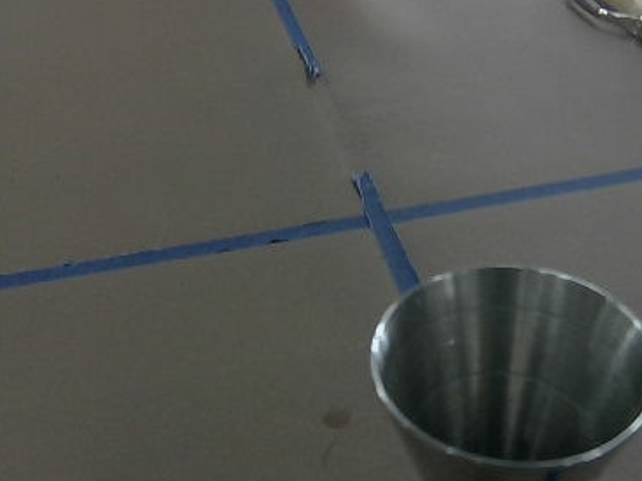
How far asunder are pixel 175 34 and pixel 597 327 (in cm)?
46.8

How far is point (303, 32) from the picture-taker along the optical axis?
552 mm

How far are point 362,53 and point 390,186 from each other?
0.157 m

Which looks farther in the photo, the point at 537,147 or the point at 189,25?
the point at 189,25

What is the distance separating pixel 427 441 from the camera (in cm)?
12.0

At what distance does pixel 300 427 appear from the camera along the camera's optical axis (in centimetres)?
27.4

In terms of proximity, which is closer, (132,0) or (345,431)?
(345,431)

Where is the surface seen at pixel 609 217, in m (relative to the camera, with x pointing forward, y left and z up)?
(0.358, -0.130, 0.011)

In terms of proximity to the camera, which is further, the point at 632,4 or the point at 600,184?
the point at 632,4

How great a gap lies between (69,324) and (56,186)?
10.8 centimetres

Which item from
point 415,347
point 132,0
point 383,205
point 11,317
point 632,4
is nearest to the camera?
point 415,347

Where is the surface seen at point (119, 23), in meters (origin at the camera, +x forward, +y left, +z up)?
(0.581, 0.135, 0.146)

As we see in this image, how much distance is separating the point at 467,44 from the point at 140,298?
0.945 feet

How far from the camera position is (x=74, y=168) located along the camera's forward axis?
42.7 centimetres

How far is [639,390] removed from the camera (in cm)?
13.1

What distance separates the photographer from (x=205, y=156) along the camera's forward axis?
428mm

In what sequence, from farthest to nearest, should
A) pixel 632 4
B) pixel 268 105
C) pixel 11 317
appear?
pixel 632 4, pixel 268 105, pixel 11 317

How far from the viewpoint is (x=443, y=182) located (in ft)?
1.285

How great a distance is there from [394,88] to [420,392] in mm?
346

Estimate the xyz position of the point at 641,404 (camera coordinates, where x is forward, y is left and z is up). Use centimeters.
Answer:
(12.6, -5.2, -2.6)

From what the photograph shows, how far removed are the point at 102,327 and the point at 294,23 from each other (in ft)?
1.005

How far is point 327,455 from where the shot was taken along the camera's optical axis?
0.863 ft

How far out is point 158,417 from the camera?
0.284 metres
